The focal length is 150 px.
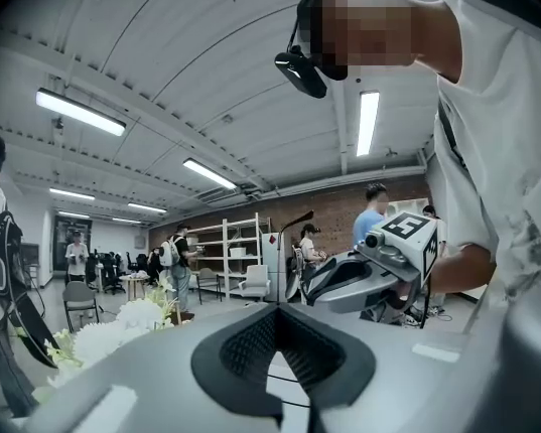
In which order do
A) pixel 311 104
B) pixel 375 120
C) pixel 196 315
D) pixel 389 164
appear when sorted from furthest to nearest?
1. pixel 389 164
2. pixel 196 315
3. pixel 311 104
4. pixel 375 120

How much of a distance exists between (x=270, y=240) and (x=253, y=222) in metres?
0.700

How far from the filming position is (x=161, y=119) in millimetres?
1530

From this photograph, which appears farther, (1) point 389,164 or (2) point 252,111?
(1) point 389,164

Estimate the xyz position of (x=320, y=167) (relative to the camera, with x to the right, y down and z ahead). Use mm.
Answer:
(1175, -1166, 3397)

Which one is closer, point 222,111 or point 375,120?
point 375,120

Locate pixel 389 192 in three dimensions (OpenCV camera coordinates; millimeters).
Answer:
(2709, -589, 2917)

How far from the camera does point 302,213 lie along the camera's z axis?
3.789m

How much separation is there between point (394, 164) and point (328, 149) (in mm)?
1903

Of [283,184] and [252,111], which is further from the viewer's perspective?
[283,184]

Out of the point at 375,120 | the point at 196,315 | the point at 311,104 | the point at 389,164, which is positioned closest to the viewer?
the point at 375,120

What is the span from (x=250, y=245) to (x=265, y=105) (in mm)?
3340

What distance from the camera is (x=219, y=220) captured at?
4989 mm

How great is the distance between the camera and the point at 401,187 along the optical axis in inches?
110.13

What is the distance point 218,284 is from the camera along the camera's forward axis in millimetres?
3495

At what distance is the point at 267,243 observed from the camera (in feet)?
10.988

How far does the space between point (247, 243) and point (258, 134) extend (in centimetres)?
286.7

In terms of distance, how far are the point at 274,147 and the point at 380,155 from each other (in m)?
2.306

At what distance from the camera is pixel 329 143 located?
8.336ft

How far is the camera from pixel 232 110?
5.938ft

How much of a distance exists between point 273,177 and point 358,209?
2216mm

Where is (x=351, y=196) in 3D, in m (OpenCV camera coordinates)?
(1.913, -0.493, 3.338)

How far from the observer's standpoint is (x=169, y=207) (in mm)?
4786
